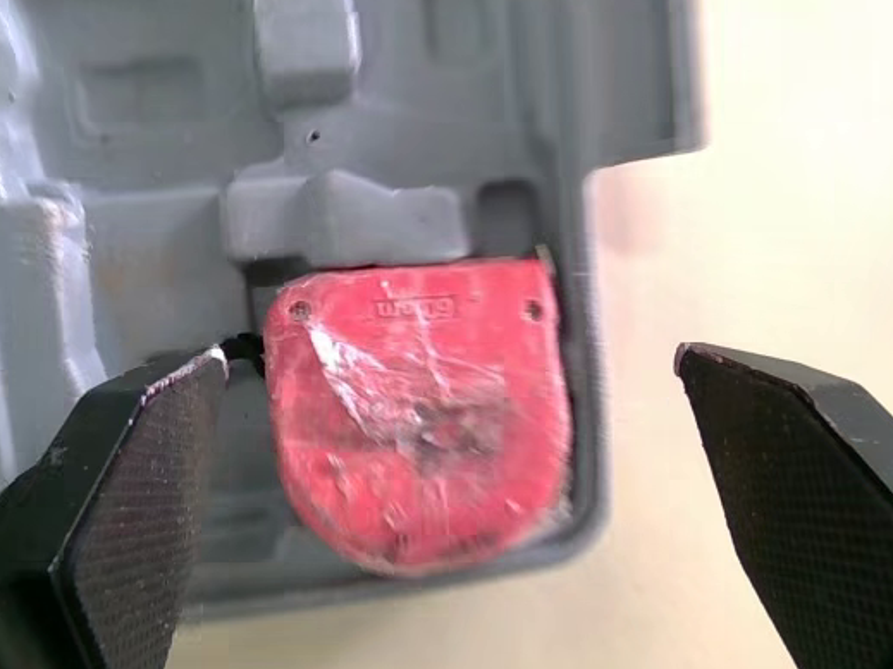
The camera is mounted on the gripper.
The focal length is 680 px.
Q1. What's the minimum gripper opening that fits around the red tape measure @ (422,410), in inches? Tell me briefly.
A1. About 2.2 inches, judging by the image.

